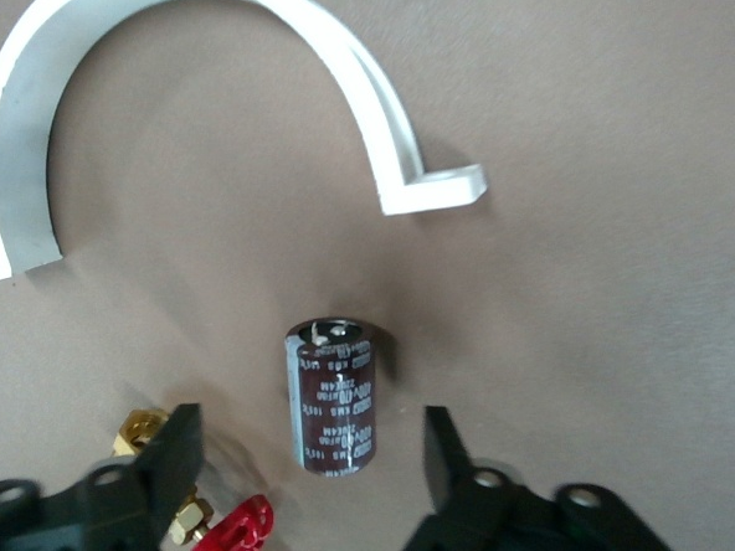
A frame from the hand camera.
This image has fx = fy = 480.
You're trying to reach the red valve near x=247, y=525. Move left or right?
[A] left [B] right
[A] left
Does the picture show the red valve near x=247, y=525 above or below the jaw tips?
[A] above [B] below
[B] below
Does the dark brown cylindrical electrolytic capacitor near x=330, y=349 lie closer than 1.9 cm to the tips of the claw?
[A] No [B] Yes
[A] No
